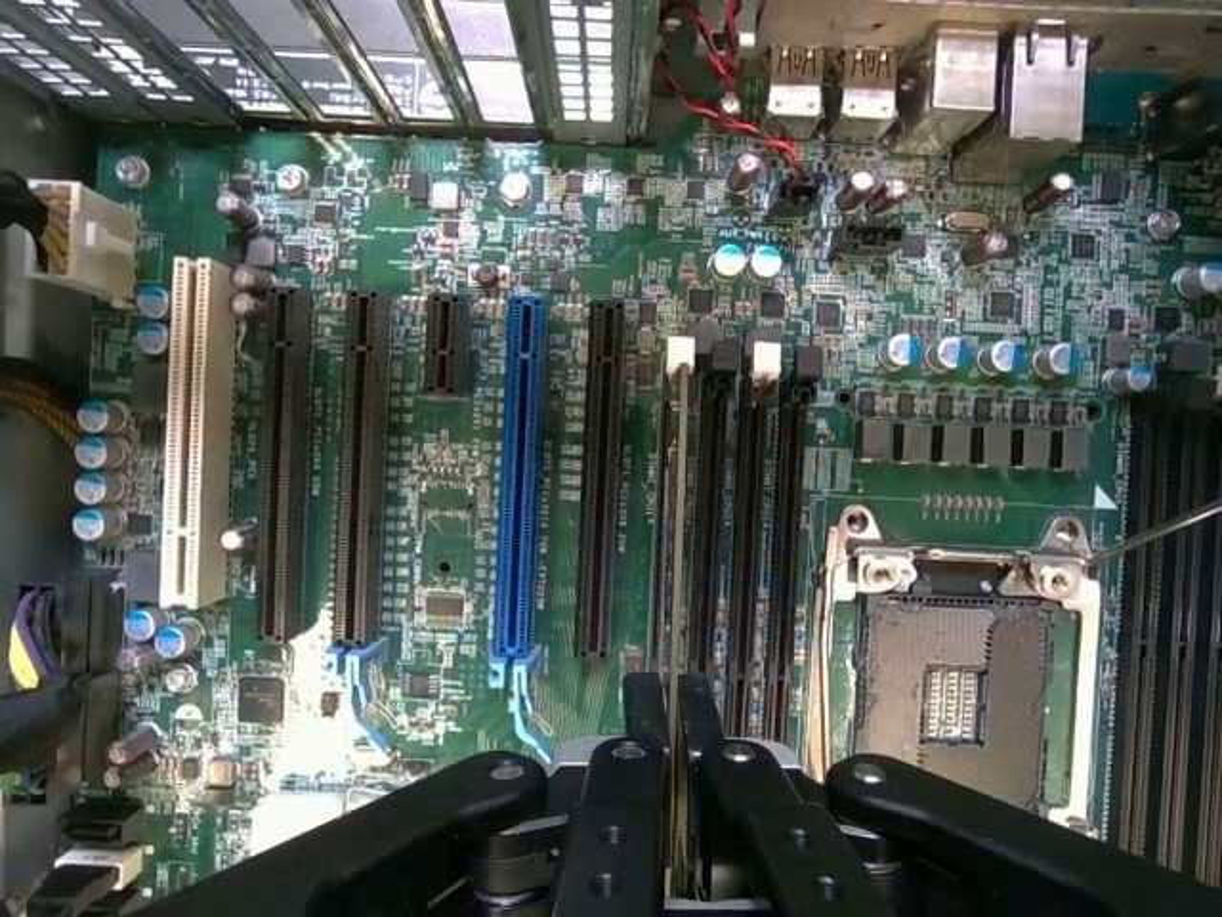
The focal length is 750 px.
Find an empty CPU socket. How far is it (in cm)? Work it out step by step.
Location: (953, 688)
Edges: (823, 655), (1097, 668)
Span in the image = √((1097 − 823)² + (668 − 655)²) = 274 px
Real span ≈ 7.3 cm
Distance = focal length × real span / span in the image = 750 × 7.3 / 274 = 20.0 cm
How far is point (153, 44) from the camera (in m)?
0.157
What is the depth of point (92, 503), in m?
0.188
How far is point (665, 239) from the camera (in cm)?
19.6
